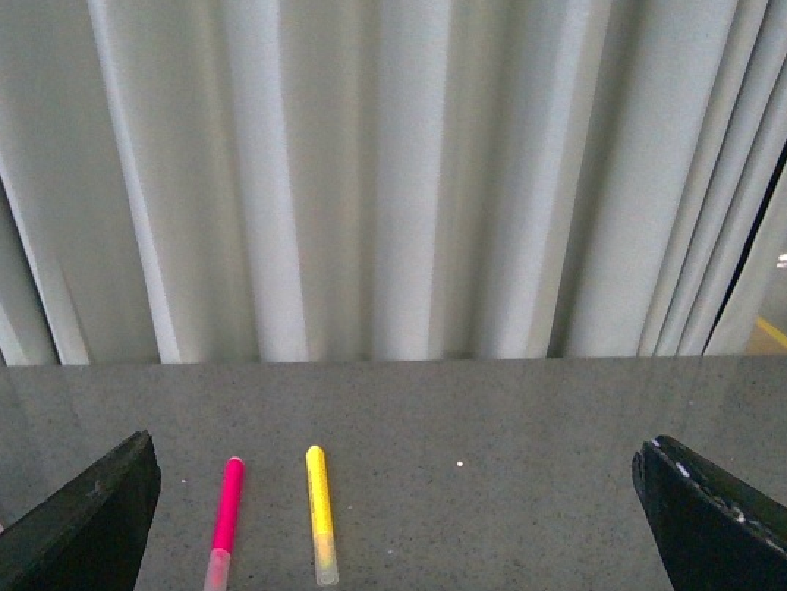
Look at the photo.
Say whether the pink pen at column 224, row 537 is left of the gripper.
Yes

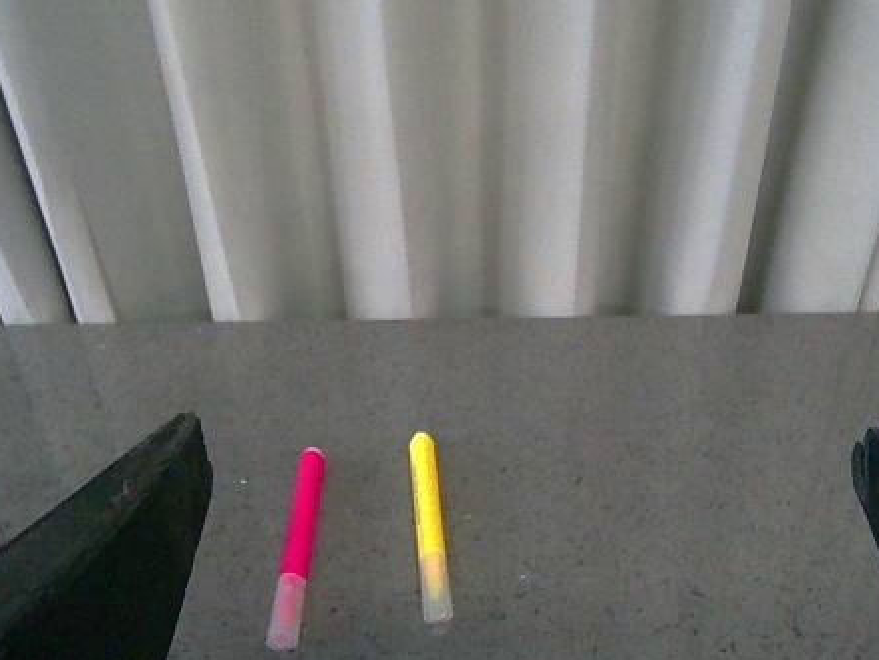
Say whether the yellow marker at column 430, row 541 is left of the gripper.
Yes

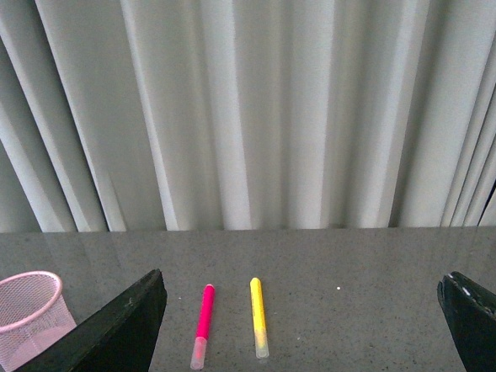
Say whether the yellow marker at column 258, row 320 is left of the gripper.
Yes

